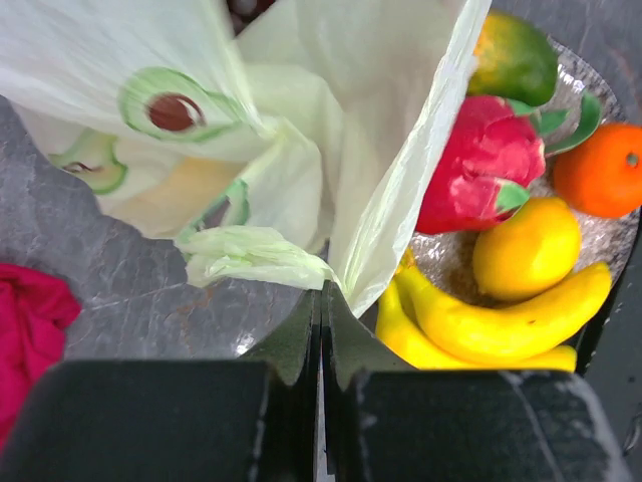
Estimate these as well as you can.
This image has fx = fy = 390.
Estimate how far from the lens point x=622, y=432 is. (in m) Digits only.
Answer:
0.354
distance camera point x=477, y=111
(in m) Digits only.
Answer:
0.236
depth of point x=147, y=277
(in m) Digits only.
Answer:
0.299
